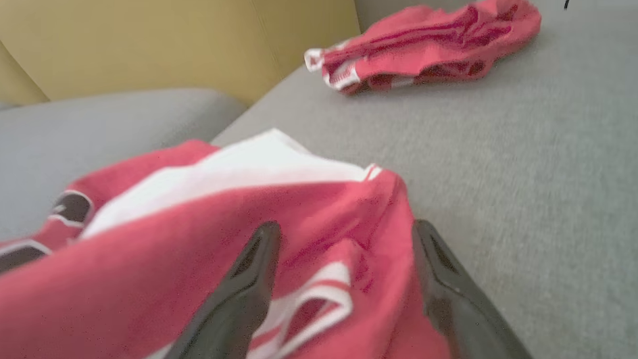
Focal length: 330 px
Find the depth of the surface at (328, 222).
The range from the camera to the surface at (328, 222) is 11.0 cm.

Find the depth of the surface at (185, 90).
The range from the camera to the surface at (185, 90) is 56.2 cm.

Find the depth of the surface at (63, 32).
The range from the camera to the surface at (63, 32) is 91.5 cm.

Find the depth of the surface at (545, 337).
The range from the camera to the surface at (545, 337) is 10.3 cm.

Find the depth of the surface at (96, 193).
The range from the camera to the surface at (96, 193) is 19.0 cm.

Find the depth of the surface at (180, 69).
The range from the camera to the surface at (180, 69) is 71.8 cm.

